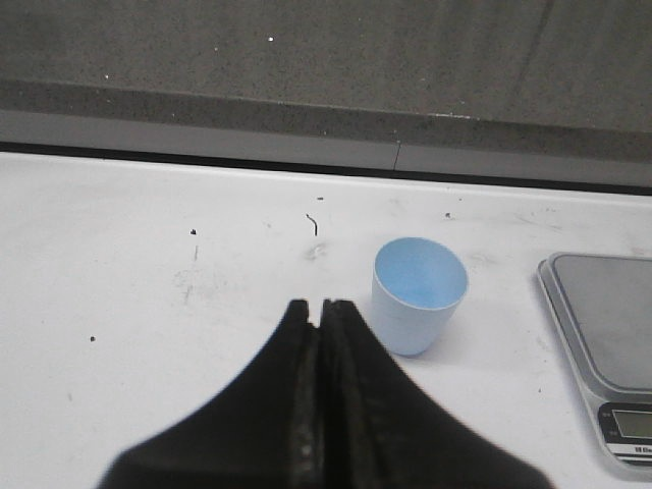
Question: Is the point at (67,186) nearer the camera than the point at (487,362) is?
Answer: No.

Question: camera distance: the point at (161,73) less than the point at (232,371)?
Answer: No.

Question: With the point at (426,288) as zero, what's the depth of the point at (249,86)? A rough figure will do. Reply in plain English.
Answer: That's about 11 cm.

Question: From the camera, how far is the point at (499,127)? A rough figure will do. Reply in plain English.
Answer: I'd say 55 cm.

